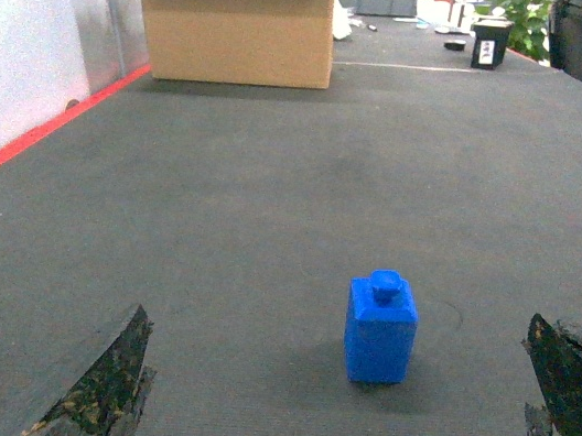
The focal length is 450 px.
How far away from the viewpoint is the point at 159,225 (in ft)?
1.825

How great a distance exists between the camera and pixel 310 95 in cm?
109.0

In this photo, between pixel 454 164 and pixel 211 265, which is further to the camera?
pixel 454 164

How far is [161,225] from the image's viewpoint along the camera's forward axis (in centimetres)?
55.6

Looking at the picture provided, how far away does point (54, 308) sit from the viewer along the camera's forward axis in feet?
1.376

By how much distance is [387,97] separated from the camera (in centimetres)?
109.6

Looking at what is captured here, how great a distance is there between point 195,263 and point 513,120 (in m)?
0.816

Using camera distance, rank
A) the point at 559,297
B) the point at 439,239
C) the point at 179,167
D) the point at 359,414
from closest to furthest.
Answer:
the point at 359,414, the point at 559,297, the point at 439,239, the point at 179,167

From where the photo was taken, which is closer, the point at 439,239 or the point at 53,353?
the point at 53,353

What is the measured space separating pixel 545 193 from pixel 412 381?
1.489 ft

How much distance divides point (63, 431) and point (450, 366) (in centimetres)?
35.3

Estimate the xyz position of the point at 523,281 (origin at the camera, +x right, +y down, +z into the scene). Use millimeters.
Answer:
(247, 68, 466)

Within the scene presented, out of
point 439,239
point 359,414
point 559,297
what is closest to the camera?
point 359,414

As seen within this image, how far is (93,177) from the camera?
0.671m

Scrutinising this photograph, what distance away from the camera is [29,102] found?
84.0cm

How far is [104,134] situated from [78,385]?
836 mm

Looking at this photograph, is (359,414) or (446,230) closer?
(359,414)

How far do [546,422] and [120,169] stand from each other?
698 millimetres

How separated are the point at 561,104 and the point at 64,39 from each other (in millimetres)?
1165

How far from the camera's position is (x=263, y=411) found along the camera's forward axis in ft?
1.079

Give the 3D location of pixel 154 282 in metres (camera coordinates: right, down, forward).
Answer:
(-0.138, 0.066, 0.457)

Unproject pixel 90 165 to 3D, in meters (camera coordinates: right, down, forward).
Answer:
(-0.313, -0.082, 0.708)

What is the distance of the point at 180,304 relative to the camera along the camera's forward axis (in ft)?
1.408
